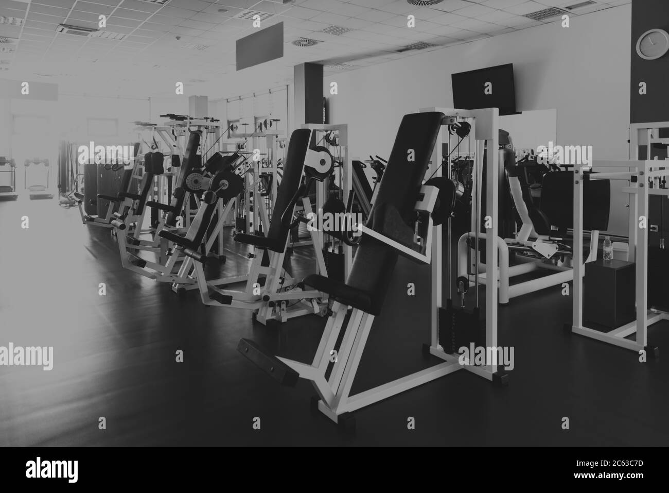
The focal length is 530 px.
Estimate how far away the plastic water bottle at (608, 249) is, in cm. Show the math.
Opposite edges: (608, 236), (608, 260)
True span ≈ 16.5 cm
Apparent span = 260 − 236 = 24 px
Depth = focal length × true span ÷ apparent span = 530 × 16.5 ÷ 24 = 364.4 cm
